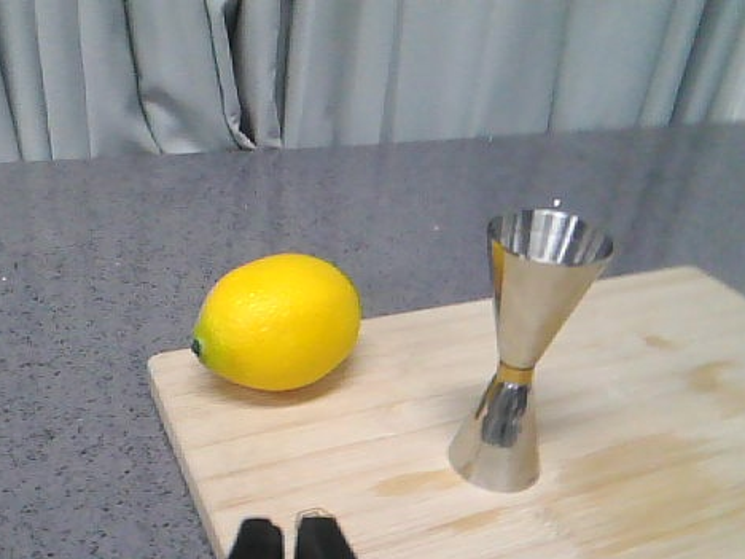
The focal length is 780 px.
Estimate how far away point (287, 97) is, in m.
0.714
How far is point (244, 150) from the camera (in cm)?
72.2
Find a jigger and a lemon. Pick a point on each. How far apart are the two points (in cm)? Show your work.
Jigger: at (500, 429), depth ≈ 33.7 cm
Lemon: at (277, 325), depth ≈ 35.5 cm
Offset across the image ≈ 10.6 cm
Depth offset = 35.5 − 33.7 = 1.8 cm
Distance = √(offset across the image² + depth offset²) = √(10.6² + 1.8²) = 10.8 cm
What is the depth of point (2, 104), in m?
0.645
